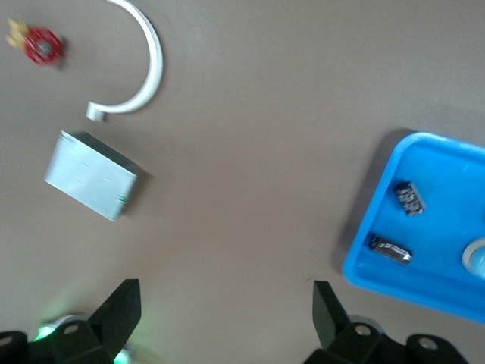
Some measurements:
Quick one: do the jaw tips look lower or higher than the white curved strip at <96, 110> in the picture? lower
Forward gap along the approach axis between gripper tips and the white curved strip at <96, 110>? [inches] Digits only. 12.0
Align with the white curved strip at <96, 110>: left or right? left
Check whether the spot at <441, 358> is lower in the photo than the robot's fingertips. yes
